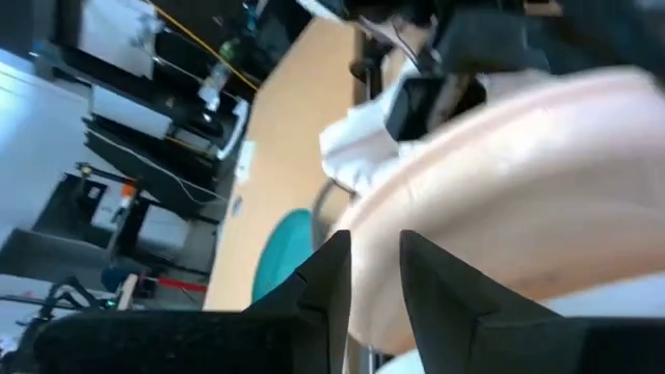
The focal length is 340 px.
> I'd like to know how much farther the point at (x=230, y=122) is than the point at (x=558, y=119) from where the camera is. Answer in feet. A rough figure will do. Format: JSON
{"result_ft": 7}
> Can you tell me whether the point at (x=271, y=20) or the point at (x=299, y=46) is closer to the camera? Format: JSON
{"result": "point at (x=299, y=46)"}
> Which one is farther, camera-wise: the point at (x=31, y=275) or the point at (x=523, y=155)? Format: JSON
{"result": "point at (x=31, y=275)"}
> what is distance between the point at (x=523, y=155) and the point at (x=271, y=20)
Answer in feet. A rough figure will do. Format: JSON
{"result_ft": 9}
